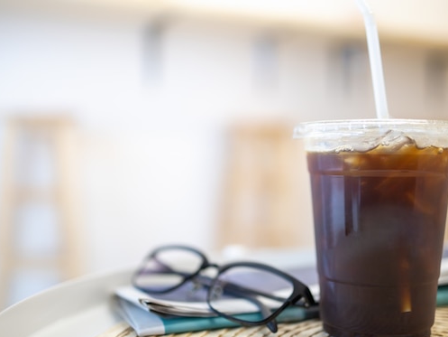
### Which one is less deep in the scene, the clear plastic cup or the black eyeglass frame?
A) the clear plastic cup
B) the black eyeglass frame
A)

